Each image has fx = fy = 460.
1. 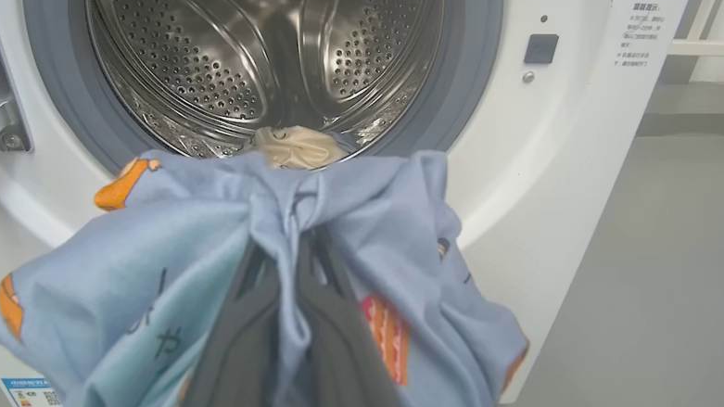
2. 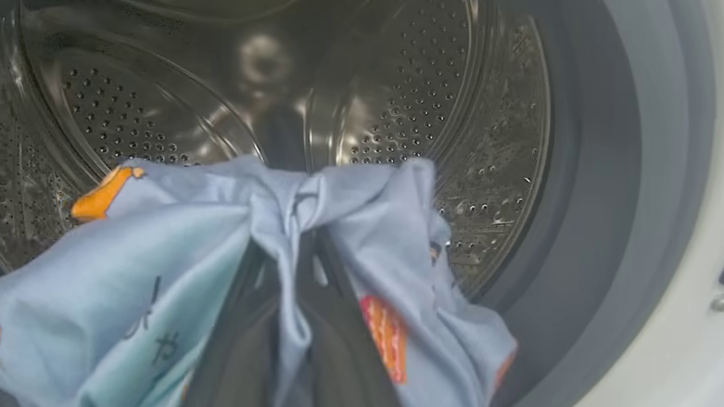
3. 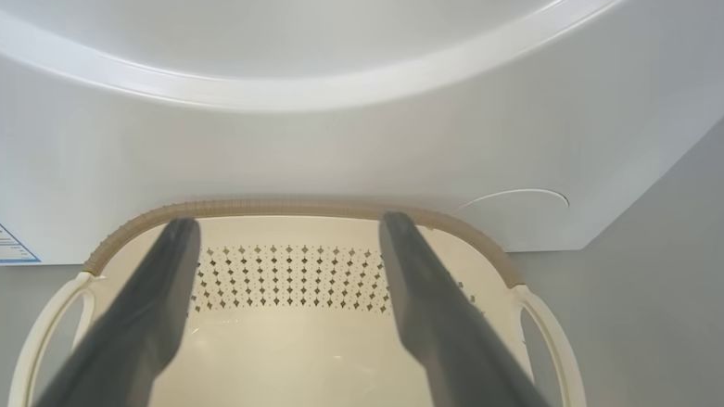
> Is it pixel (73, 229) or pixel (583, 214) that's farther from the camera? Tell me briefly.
The more distant is pixel (583, 214).
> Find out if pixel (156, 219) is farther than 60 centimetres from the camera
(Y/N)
N.
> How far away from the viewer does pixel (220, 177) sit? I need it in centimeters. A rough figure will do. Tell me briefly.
30 centimetres from the camera.
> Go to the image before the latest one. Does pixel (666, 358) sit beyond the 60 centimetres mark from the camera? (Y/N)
N.
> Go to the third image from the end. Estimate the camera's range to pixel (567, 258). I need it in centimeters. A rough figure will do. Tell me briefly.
Its depth is about 47 centimetres.
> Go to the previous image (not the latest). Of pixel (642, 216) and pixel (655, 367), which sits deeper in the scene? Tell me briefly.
My answer is pixel (655, 367).
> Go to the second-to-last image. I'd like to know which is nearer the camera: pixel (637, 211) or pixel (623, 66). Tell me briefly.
The nearer one is pixel (623, 66).
